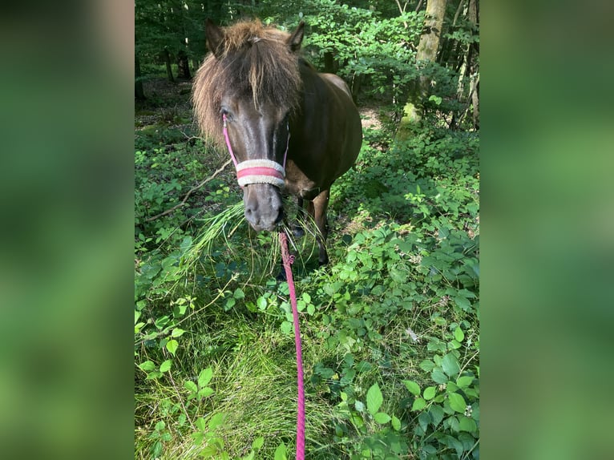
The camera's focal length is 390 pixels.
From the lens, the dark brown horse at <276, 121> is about 1.059m away.
